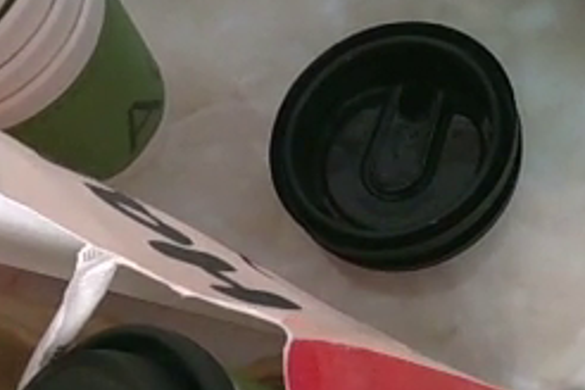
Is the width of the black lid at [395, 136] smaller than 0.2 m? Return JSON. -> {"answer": true}
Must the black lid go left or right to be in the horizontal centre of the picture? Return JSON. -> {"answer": "left"}
